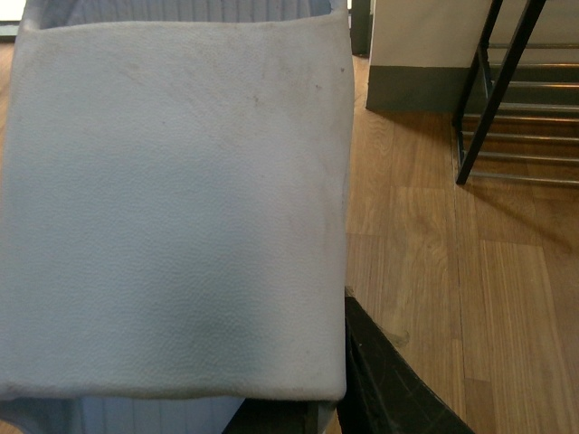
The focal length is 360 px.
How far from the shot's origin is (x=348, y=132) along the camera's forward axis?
80 mm

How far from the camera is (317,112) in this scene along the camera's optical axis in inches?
2.86

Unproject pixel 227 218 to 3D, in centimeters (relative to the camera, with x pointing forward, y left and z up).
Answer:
(6.4, 1.1, 0.1)

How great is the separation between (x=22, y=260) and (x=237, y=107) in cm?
4.8

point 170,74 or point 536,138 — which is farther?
point 536,138

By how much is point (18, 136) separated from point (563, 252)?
0.736 meters

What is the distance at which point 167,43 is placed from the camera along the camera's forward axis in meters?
0.068

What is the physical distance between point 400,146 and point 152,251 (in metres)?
0.774

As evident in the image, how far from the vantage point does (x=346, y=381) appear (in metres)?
0.068

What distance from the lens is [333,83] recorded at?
0.075 m

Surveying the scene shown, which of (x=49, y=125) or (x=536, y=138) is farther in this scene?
(x=536, y=138)

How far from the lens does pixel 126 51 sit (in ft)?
0.222

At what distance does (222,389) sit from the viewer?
0.196ft

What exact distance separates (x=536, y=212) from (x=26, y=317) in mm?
764

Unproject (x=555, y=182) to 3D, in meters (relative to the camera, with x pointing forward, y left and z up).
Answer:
(0.676, -0.503, 0.076)

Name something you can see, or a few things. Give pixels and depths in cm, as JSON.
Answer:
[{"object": "pale blue slide sandal", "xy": [171, 207], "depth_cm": 6.3}]

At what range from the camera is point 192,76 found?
2.64 inches
